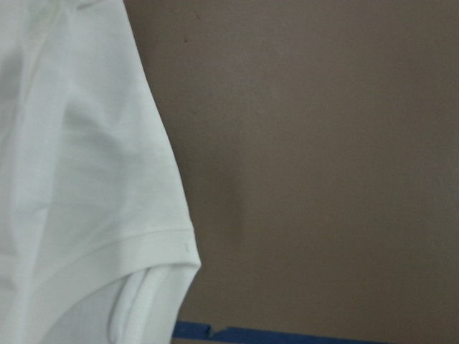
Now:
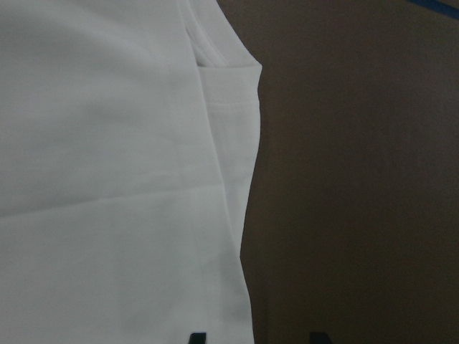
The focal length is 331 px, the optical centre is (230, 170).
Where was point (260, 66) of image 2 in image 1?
out of view
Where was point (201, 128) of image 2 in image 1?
out of view
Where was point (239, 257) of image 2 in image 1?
out of view
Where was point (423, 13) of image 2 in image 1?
out of view
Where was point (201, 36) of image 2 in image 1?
out of view
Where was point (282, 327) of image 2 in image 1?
out of view
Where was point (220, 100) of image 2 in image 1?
out of view
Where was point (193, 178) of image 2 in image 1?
out of view
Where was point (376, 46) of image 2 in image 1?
out of view
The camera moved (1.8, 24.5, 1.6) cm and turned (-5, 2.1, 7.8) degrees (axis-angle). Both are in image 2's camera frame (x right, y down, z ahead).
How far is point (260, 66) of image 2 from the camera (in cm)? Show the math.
Match in image 1: out of view, so can't triangulate
Depth ≈ 20.5 cm
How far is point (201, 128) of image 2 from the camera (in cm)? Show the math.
Match in image 1: out of view, so can't triangulate
Depth ≈ 18.8 cm
